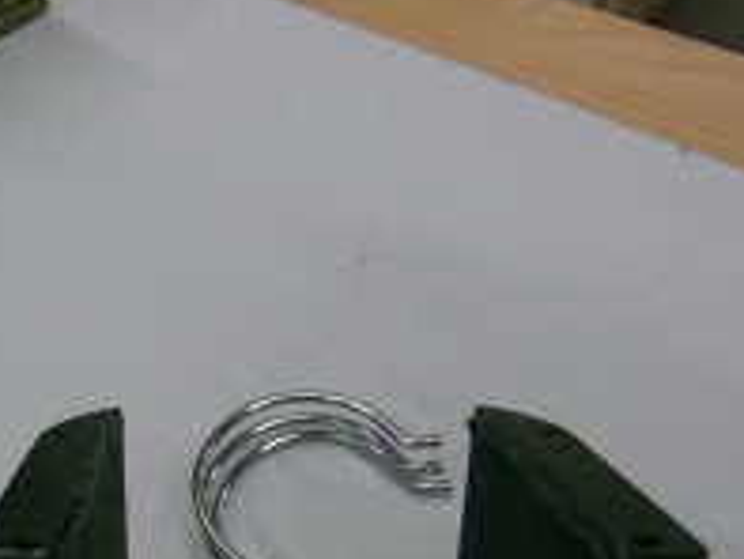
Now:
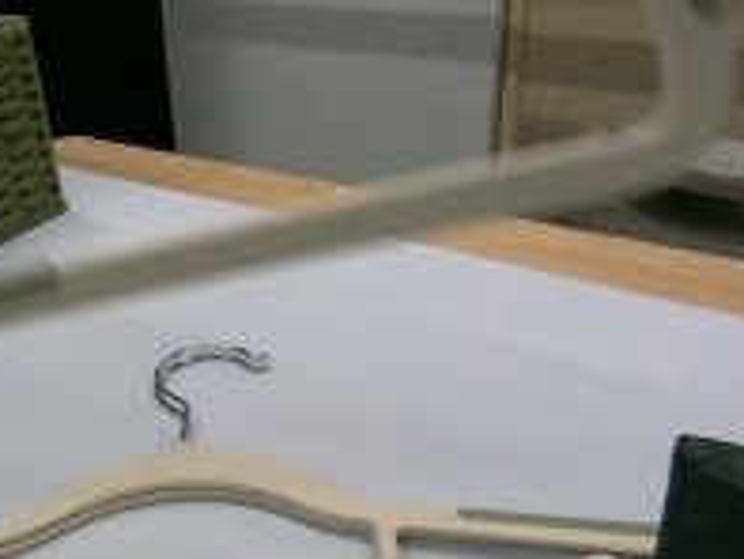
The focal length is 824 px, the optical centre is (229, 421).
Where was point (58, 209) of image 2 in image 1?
[29, 11]
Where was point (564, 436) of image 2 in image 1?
out of view
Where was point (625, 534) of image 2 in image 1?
out of view
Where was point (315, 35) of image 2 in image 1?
out of view
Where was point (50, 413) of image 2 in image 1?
out of view
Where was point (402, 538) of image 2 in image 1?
out of view
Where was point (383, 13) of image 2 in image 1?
out of view
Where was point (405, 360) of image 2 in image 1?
out of view
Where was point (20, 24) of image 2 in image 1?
out of view
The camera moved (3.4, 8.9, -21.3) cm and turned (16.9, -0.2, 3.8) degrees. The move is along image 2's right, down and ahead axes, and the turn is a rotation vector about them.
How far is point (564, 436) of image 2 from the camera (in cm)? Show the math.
Match in image 1: out of view, so can't triangulate
Depth by eye ≈ 32.2 cm
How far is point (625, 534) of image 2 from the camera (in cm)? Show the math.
Match in image 1: out of view, so can't triangulate
Depth by eye ≈ 27.4 cm
